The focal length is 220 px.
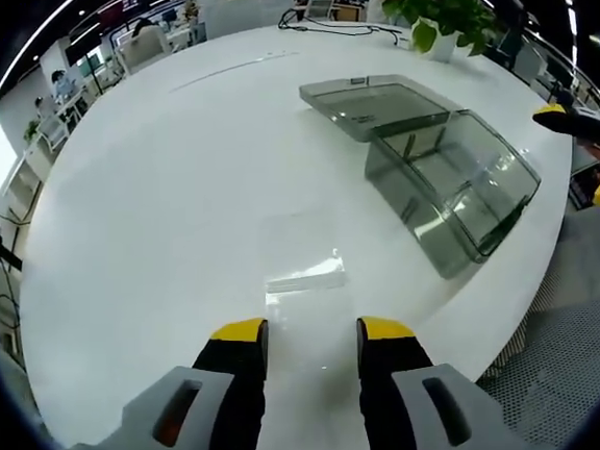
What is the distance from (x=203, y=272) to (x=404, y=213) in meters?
0.15

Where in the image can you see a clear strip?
[305,274]

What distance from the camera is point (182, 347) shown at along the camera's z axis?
0.376ft

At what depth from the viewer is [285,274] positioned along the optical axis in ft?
0.46

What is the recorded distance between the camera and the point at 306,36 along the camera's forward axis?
1.596 ft

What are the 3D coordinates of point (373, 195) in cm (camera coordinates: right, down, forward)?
(5.8, -2.4, 16.6)

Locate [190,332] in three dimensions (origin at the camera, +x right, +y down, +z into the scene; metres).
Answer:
(-0.074, 0.071, 0.120)

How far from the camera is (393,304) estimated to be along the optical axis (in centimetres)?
12.4

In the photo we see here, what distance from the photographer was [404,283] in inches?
5.10

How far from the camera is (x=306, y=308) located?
0.13 metres

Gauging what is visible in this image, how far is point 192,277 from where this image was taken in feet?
0.46

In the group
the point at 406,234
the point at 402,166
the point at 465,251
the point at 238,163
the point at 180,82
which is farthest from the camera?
the point at 180,82

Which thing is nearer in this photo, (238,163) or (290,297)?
(290,297)

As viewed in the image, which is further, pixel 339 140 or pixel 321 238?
pixel 339 140

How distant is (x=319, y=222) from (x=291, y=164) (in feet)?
0.21

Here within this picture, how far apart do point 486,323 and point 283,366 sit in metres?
0.15

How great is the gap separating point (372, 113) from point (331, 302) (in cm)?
17.2

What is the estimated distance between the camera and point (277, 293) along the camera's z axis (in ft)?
0.44

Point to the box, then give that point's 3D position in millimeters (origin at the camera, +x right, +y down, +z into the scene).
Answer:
[451,181], at (144, -41, 171)
